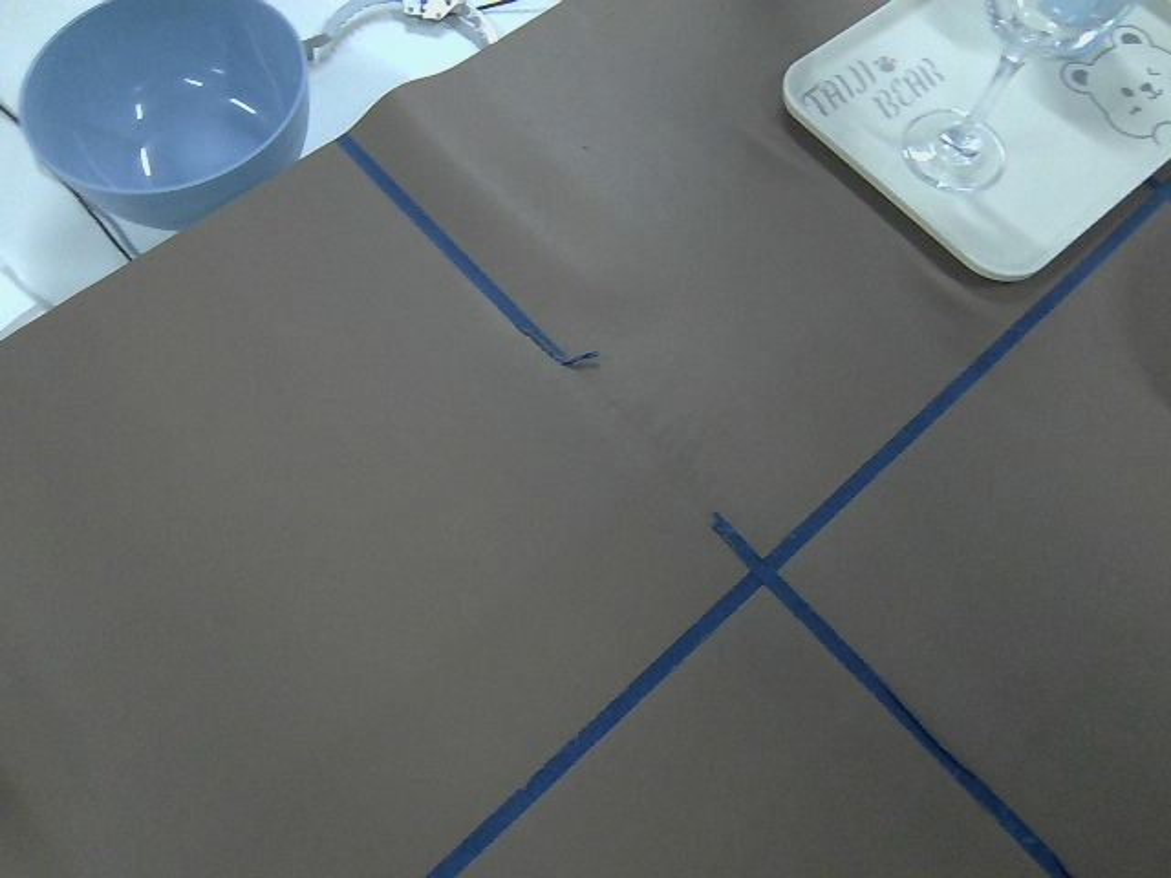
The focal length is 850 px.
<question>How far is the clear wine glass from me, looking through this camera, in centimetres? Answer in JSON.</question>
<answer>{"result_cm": 57.4}</answer>
